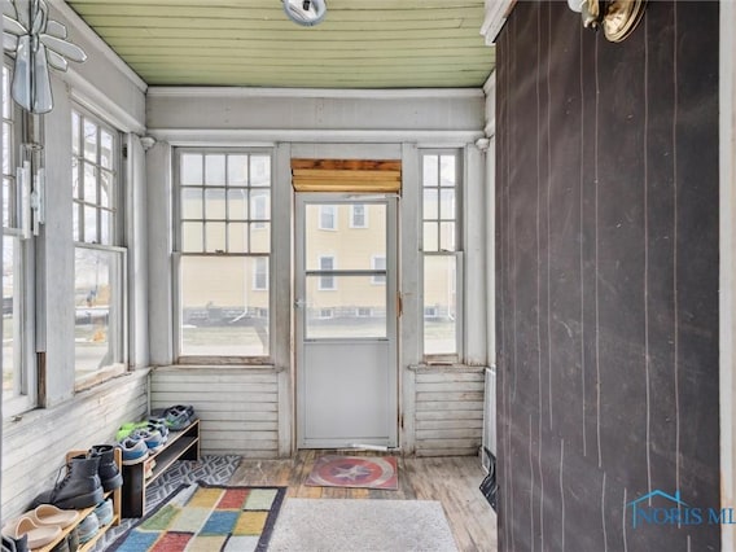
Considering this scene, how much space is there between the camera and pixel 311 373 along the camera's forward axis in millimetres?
3397

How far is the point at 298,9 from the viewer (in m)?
2.06

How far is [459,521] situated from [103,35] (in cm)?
353

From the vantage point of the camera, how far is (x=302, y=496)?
259cm

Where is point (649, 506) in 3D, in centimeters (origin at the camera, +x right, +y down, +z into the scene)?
(51, 42, 77)

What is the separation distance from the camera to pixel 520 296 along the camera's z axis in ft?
4.23

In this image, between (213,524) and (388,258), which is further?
(388,258)

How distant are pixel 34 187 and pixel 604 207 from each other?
7.82 feet

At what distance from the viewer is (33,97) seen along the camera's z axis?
1.40m

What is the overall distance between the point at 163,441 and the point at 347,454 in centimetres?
136

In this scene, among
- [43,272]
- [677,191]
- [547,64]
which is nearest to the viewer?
[677,191]

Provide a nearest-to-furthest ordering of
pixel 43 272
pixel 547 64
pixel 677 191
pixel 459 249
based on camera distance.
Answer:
pixel 677 191 → pixel 547 64 → pixel 43 272 → pixel 459 249

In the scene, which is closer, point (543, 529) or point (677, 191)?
point (677, 191)

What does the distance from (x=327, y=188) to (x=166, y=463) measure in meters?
2.25

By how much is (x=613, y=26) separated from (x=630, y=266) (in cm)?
48

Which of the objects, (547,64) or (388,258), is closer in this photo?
(547,64)

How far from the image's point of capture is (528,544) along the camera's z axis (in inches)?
47.7

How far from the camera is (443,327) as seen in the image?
3.32m

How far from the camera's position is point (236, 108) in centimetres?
315

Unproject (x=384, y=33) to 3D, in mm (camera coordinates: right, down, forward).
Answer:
(92, -1437, 2465)

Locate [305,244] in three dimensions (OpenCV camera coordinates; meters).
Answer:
(-0.52, -0.26, 3.40)

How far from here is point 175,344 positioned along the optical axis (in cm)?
320

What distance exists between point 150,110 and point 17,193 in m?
1.50
